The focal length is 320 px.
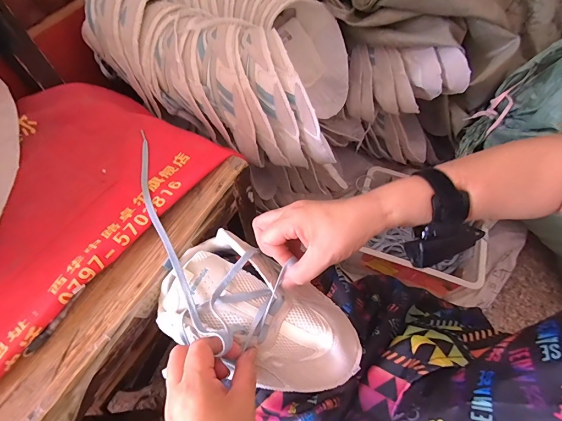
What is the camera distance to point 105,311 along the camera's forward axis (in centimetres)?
35.5

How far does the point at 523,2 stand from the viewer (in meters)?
0.779

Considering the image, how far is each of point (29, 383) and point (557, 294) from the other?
1123 mm

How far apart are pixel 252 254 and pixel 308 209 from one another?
9.6 centimetres

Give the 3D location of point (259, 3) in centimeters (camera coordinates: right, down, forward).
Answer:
(-3.8, -37.1, 57.0)

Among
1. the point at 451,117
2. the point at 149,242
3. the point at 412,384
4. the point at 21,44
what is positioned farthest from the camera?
the point at 451,117

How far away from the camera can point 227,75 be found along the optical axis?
480 mm

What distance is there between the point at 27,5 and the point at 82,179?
0.287m

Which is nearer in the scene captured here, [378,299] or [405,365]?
[405,365]

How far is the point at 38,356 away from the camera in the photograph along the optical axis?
0.332 m

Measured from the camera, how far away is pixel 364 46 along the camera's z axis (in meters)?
0.694

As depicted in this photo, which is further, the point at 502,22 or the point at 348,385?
the point at 502,22

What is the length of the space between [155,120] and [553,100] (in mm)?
707

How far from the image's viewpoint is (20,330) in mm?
330

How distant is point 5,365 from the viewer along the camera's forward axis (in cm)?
31.5

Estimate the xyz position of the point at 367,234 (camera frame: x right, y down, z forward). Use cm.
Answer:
(8.3, 2.4, 30.7)

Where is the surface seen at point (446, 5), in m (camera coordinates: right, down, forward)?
(0.290, -0.360, 0.559)

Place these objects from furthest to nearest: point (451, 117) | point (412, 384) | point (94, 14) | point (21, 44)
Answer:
point (451, 117) → point (94, 14) → point (21, 44) → point (412, 384)

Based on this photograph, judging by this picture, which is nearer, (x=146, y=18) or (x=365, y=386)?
(x=365, y=386)

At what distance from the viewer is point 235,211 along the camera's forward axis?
0.491m

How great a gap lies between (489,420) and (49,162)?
1.798ft

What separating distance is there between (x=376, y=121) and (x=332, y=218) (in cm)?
64.8

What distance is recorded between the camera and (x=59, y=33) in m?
0.619
